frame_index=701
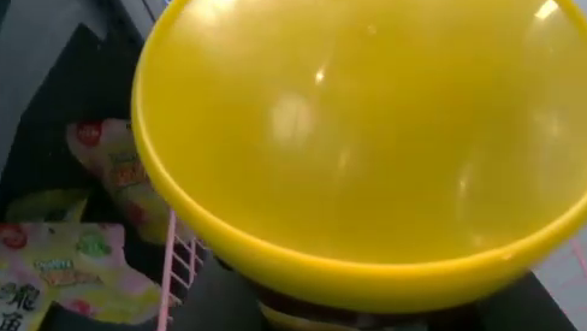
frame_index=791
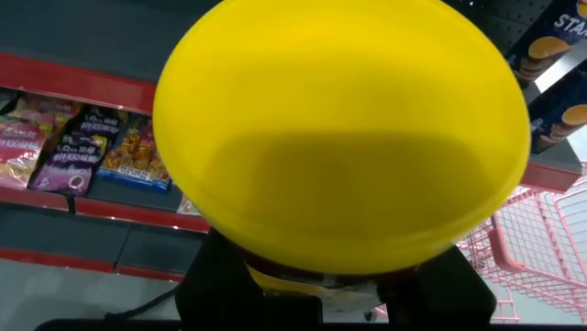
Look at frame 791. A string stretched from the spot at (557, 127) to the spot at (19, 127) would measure one thousand seventeen millimetres.
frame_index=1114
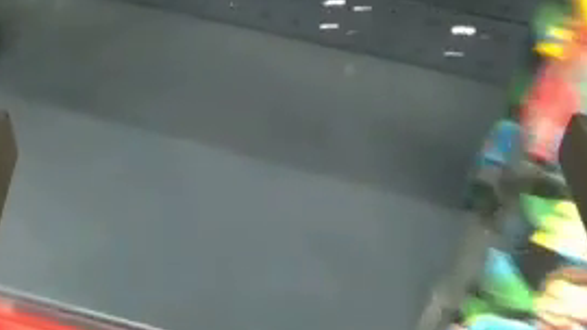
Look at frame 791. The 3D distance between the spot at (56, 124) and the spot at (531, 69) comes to nine hundred eighty-four millimetres.
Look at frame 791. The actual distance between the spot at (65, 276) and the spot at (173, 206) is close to five hundred eighty-seven millimetres.
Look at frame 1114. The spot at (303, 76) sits five hundred forty-one millimetres from the camera.
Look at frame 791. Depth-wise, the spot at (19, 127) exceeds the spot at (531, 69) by two hundred one millimetres.
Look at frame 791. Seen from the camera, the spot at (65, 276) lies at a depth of nine hundred eighty-three millimetres.
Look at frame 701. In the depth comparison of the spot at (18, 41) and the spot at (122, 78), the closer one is the spot at (18, 41).
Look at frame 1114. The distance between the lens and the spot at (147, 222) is four hundred six millimetres.
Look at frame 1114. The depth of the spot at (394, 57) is five hundred seventy millimetres.
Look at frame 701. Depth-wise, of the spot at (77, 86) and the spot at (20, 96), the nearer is the spot at (20, 96).
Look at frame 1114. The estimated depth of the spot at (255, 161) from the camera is four hundred sixty millimetres.
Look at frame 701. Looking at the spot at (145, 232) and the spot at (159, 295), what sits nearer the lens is the spot at (159, 295).
